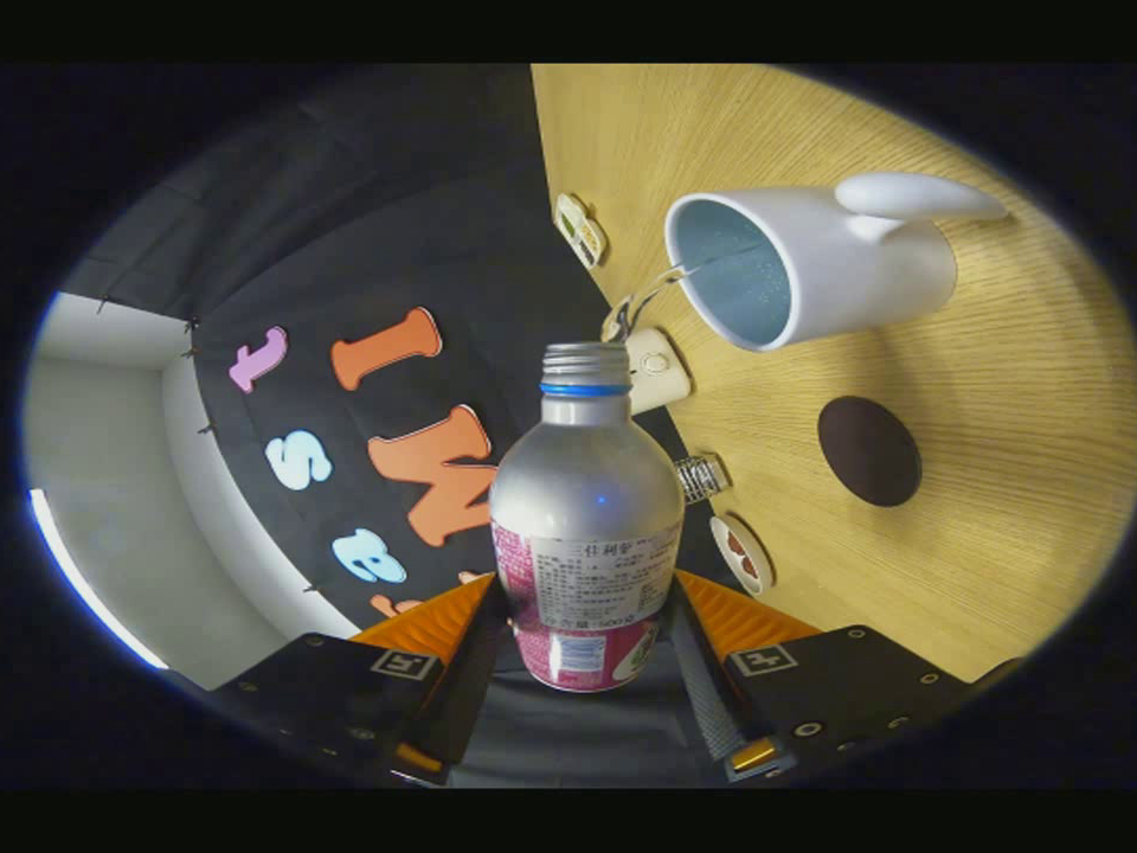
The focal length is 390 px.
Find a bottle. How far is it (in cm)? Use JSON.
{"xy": [586, 493], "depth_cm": 10.2}
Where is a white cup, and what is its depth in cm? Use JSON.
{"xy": [843, 268], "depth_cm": 9.2}
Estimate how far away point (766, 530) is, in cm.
49.2
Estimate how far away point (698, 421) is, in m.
0.566
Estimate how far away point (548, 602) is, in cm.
11.1
